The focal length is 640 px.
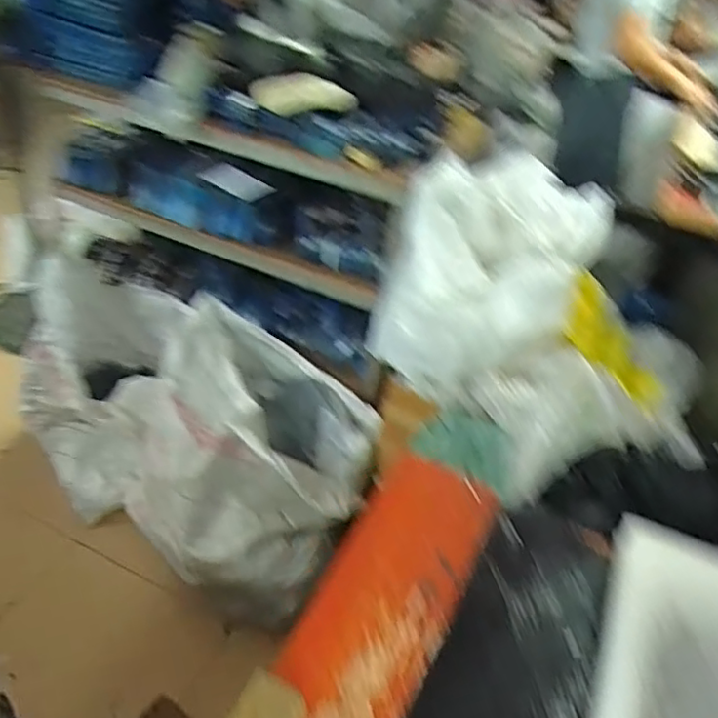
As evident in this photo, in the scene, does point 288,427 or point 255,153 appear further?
point 288,427

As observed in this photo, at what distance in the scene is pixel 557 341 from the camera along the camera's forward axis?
1.27 meters

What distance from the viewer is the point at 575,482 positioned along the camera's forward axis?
884mm

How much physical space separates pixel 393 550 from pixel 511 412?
83.3 cm

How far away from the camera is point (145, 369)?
1.79 meters

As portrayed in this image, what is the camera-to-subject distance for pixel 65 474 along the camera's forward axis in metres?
1.64

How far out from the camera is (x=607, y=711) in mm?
521

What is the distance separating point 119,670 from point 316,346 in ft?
3.02

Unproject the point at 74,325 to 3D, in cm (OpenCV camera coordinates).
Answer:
(-76.7, -9.1, 173.8)

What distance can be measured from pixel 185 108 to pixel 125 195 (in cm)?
30.3

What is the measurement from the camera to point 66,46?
1.26 metres

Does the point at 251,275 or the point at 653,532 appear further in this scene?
the point at 251,275

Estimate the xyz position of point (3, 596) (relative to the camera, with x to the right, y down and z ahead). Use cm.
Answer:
(-85.7, 57.2, 155.2)

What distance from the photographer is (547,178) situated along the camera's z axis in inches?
58.57

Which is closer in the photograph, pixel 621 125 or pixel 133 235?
pixel 133 235

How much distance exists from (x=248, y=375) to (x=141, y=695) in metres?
0.79

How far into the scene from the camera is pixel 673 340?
1768 millimetres

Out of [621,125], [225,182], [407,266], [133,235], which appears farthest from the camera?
[621,125]

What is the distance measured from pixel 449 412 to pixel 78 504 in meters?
0.96

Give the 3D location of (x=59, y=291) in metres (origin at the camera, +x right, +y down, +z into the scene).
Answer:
(-0.779, -0.176, 1.673)

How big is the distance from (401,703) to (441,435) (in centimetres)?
97.0

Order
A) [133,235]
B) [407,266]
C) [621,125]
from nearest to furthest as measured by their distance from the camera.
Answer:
[407,266] → [133,235] → [621,125]

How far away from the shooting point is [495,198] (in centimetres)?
134.8
